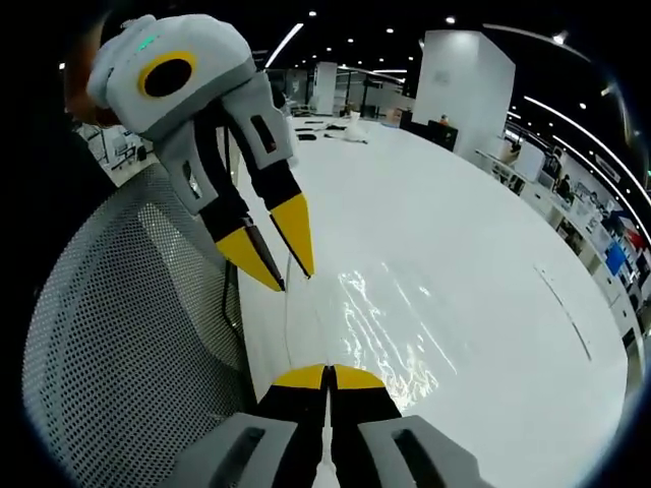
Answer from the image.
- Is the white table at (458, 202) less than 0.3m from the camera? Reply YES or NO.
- NO
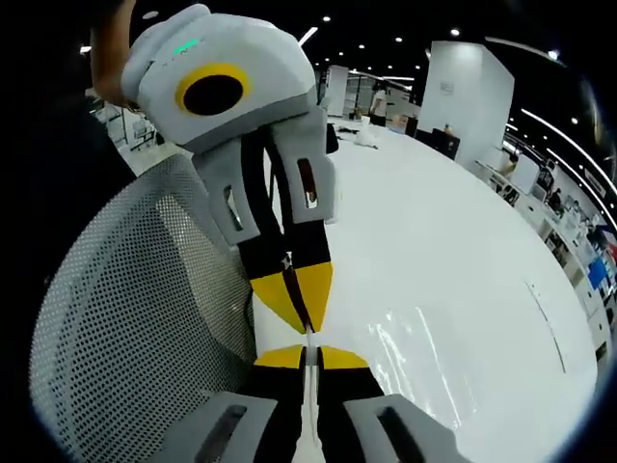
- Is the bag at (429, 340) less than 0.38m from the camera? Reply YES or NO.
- YES
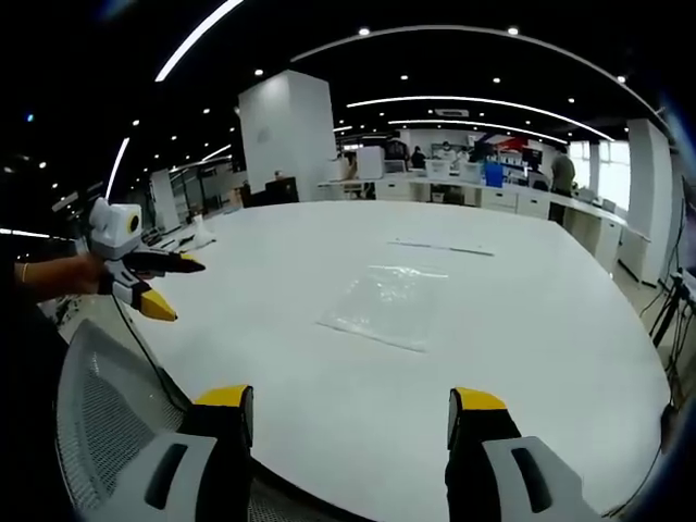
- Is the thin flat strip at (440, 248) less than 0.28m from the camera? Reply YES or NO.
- NO
